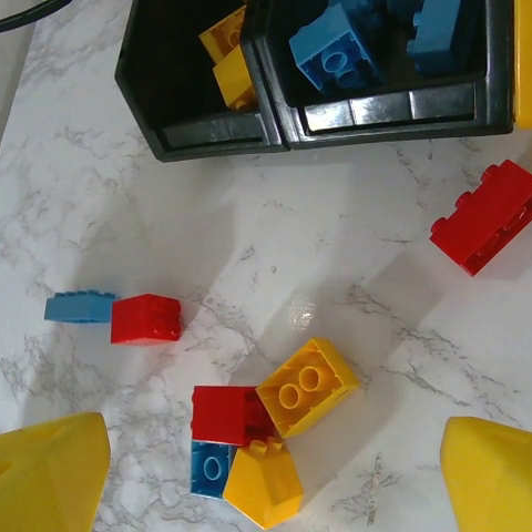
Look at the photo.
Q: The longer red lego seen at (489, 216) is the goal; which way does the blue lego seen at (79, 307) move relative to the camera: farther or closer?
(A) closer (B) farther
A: (A) closer
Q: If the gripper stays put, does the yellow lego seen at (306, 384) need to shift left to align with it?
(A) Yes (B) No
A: (A) Yes
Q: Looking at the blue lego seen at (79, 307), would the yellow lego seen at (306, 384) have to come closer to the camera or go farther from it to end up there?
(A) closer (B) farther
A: (B) farther
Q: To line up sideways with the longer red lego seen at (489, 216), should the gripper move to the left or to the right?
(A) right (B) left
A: (A) right
